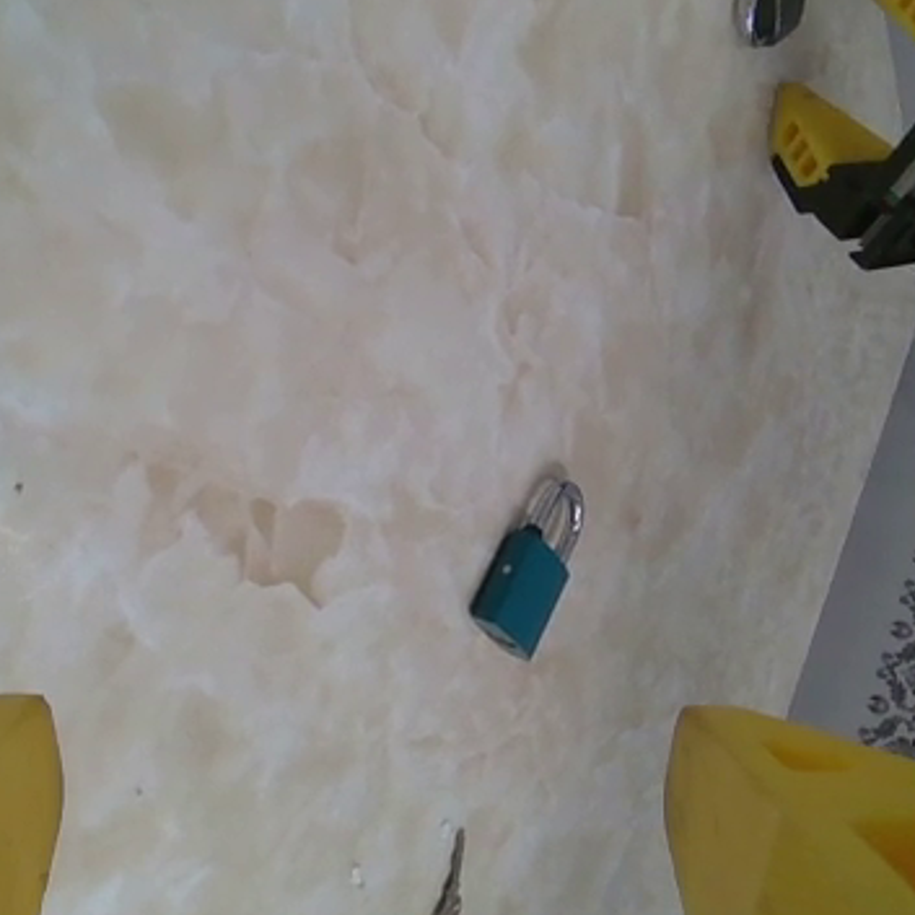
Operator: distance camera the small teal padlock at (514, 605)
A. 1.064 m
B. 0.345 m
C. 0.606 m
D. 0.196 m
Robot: B.
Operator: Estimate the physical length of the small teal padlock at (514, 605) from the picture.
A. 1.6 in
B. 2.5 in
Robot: B.
